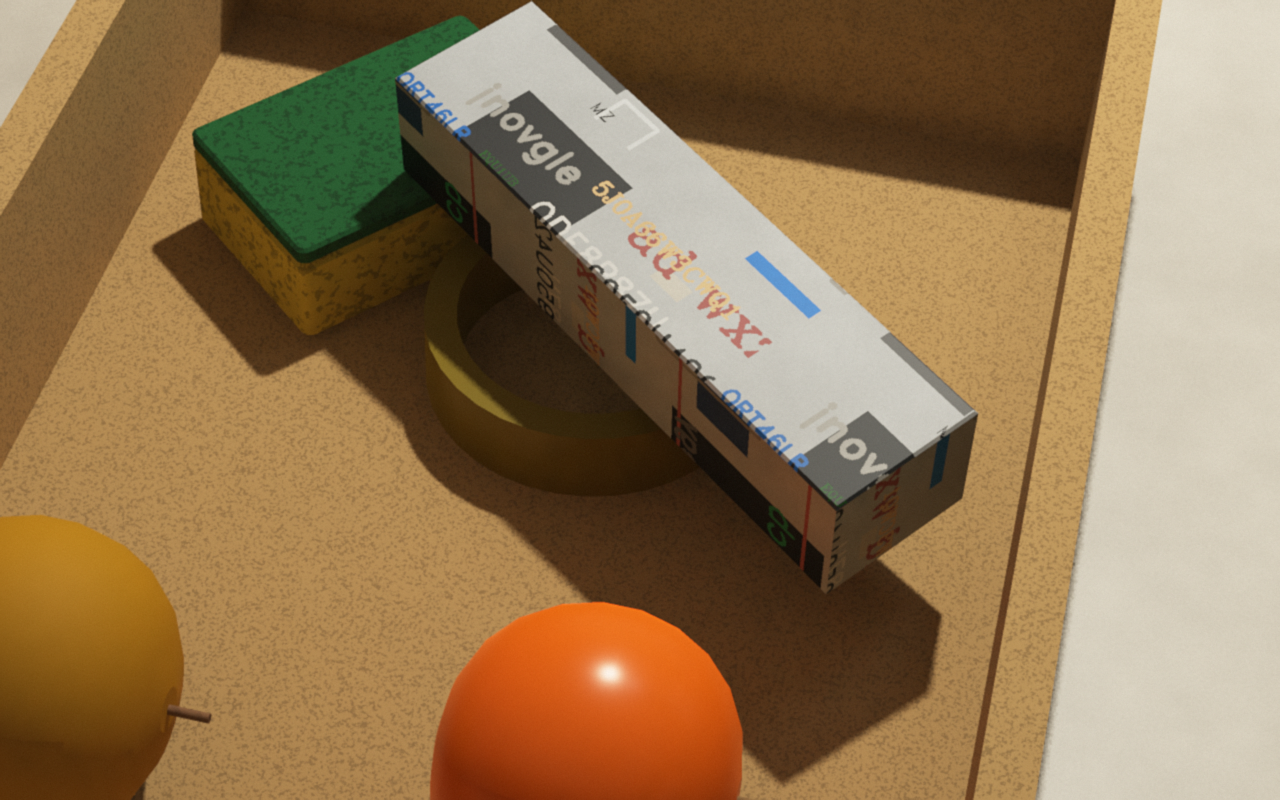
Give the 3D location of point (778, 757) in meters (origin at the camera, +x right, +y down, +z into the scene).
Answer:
(0.035, 0.091, 0.674)

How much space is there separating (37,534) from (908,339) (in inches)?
10.73

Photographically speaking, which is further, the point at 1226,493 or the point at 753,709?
the point at 1226,493

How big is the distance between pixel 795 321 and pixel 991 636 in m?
0.10

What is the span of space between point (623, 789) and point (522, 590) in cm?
13.0

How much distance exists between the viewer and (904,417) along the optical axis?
663mm

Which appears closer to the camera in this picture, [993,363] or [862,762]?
[862,762]

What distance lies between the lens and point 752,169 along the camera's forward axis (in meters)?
0.82

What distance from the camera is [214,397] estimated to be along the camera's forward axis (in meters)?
0.75

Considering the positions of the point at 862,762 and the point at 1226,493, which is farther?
the point at 1226,493

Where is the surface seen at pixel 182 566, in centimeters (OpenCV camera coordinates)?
(-12.2, 4.4, 70.8)

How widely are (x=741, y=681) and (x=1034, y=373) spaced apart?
0.467ft

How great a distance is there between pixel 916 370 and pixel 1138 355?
13.1cm

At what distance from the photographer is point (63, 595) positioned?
0.61 metres

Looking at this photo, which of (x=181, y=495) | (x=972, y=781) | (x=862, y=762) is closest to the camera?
(x=972, y=781)

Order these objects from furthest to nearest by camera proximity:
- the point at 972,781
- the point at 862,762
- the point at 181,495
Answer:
the point at 181,495 > the point at 862,762 > the point at 972,781

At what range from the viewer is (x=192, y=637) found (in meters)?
0.69

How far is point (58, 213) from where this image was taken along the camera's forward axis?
0.73 meters

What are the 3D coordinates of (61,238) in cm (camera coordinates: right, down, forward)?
(-16.1, -4.5, 74.0)

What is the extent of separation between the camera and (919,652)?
2.291ft

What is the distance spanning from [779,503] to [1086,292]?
98 mm

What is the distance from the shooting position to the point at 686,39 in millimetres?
830

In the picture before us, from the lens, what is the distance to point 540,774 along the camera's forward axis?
0.59 meters
